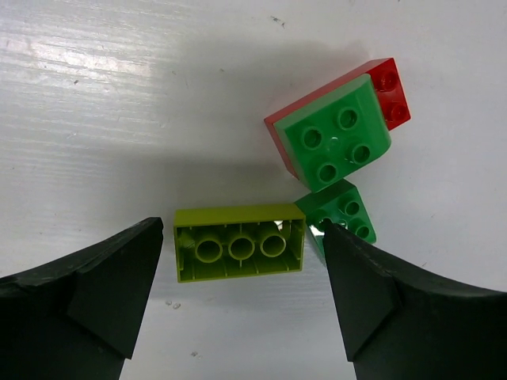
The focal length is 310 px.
If a caption for this image read 'the red lego at 383,70 is on the right, the green brick at 243,241 is on the left', would the caption contain an error?
Answer: no
To slide the green lego at 338,203 to the horizontal centre of the photo, which way should it move, left or right?
Answer: left
If the image were wrongly displayed as its mirror image, which way would one look from the green brick at 243,241 to find the red lego at 383,70, left or right?
Answer: left
With scissors working down from the picture's top, which of the red lego at 383,70 or the green lego at 338,203 do they reach first?
Answer: the red lego
If pixel rows were numbered from the bottom of the photo upward, which of the green brick at 243,241 or the red lego at 383,70 would sit on a lower-numbered row?
Answer: the green brick
For someone facing the lens head-on, which arm, left or right, could reach the green lego at 338,203 without crossing their body?
Answer: left
